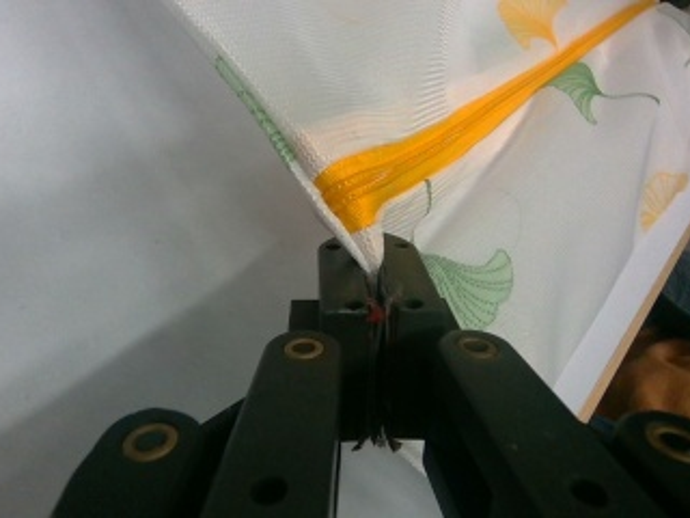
point-to-point distance the point at [121, 409]–the point at [361, 421] (inches): 2.1
farther target (the point at [675, 307], the point at [121, 409]): point at [675, 307]
measured depth of the point at [93, 374] (inches): 3.8
